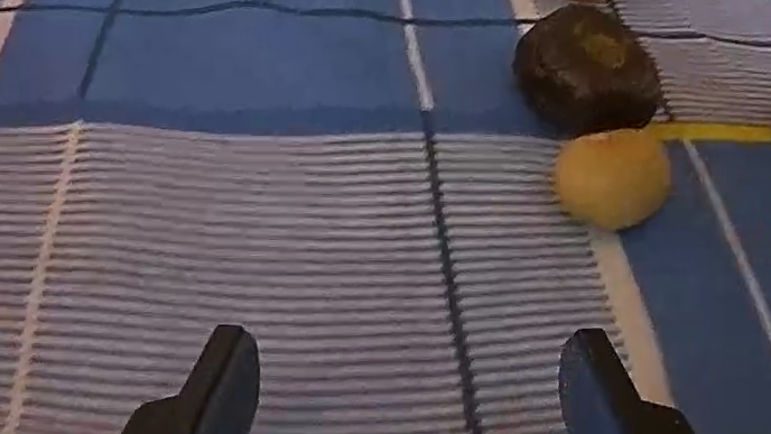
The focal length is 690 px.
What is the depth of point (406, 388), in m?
0.13
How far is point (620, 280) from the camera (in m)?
0.15
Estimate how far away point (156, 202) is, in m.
0.15
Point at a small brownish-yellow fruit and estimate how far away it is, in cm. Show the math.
Position in the image: (609, 174)
Edge pixels: (603, 132), (620, 229)
Size in the image = √((620 − 603)² + (229 − 132)²) = 98 px
True size ≈ 2.3 cm
Depth = focal length × true size / size in the image = 690 × 2.3 / 98 = 16.2 cm
